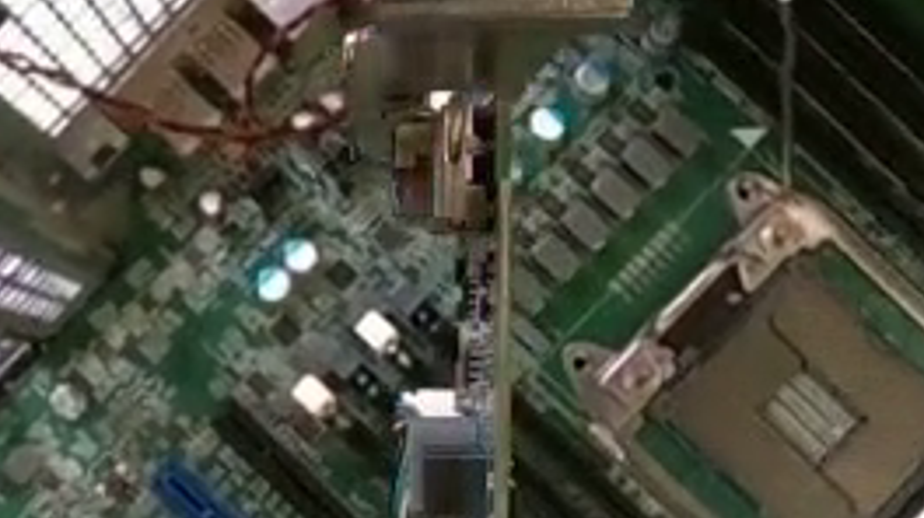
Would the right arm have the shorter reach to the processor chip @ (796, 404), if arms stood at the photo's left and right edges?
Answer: yes
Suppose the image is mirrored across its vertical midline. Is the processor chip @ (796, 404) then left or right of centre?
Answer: left
